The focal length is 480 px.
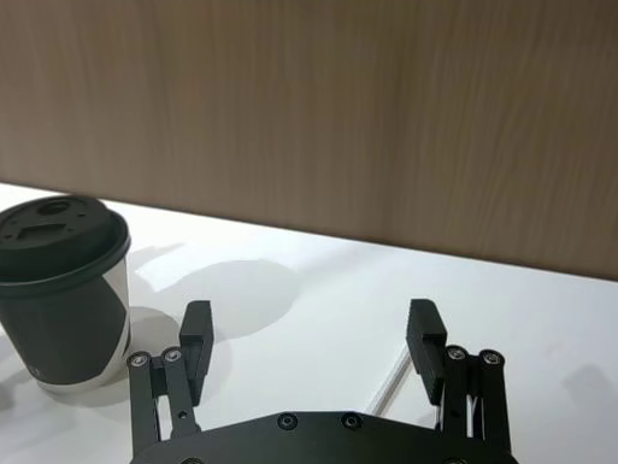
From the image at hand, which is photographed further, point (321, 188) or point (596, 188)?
point (321, 188)

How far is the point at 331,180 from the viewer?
437mm

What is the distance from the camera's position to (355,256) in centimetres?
44.2

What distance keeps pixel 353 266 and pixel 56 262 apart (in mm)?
252

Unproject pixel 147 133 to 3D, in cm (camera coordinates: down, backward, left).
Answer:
(-9.9, -46.5, 16.2)

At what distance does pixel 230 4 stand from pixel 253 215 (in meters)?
0.20

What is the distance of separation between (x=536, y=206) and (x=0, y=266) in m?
0.38

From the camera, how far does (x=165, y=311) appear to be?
370 mm

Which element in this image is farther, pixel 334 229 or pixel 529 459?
pixel 334 229

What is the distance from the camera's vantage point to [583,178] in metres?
0.38

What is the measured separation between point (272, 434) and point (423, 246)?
14.02 inches

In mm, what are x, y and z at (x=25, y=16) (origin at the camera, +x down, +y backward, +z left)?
(-209, -433, 274)

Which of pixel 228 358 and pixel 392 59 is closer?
pixel 228 358

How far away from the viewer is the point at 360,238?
0.46m

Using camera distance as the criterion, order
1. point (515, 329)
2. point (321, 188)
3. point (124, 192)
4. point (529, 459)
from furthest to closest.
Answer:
point (124, 192) → point (321, 188) → point (515, 329) → point (529, 459)

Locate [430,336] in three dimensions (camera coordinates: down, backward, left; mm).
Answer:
(33, -155, -39)

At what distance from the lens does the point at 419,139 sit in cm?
39.5

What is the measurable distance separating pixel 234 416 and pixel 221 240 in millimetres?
208

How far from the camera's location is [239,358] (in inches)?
12.87

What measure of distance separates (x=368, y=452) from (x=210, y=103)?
378 millimetres

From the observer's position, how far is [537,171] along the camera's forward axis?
1.253 feet

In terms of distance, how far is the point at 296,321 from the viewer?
0.36 metres

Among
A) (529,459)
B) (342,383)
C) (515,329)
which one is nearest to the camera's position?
(529,459)
